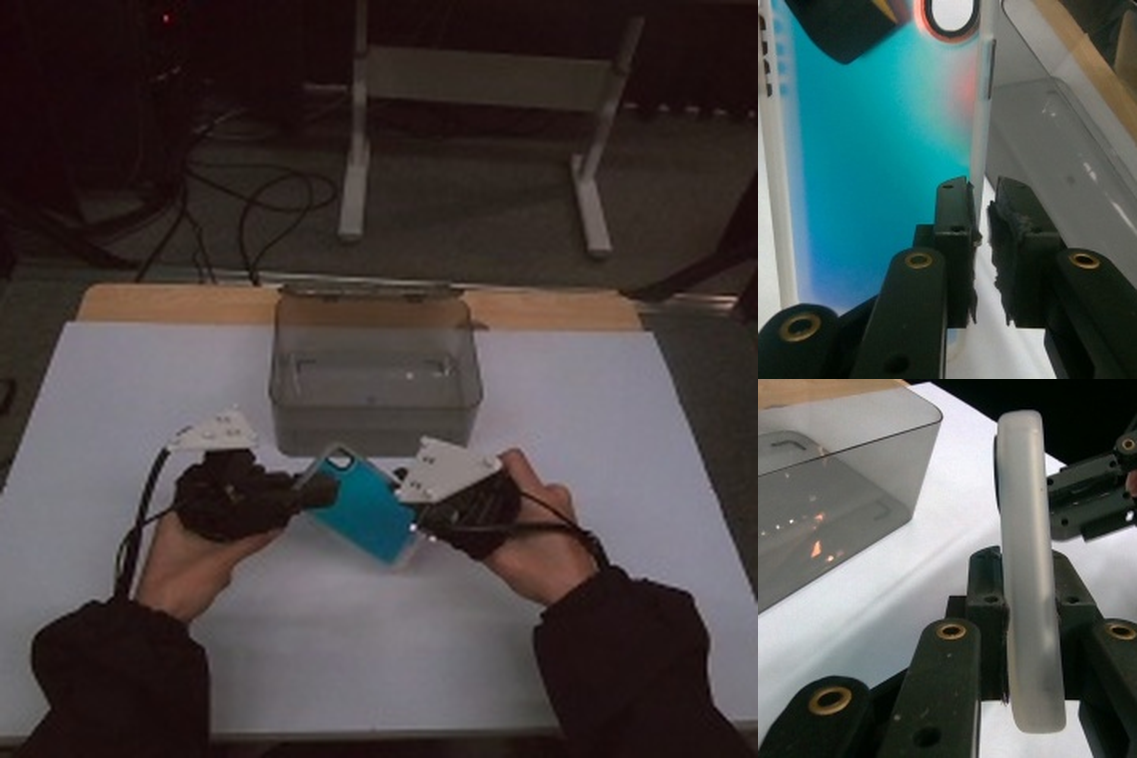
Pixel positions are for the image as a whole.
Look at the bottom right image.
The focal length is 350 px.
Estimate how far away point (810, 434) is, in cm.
35.4
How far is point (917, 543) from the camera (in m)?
0.303
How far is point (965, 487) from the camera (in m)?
0.393
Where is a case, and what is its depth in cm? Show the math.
Pixel: (1026, 533)
Edges: (1014, 412), (1039, 732)
Apparent size = √((1039 − 1014)² + (732 − 412)²) = 321 px
Real size ≈ 7.8 cm
Distance from the camera = focal length × real size / apparent size = 350 × 7.8 / 321 = 8.5 cm
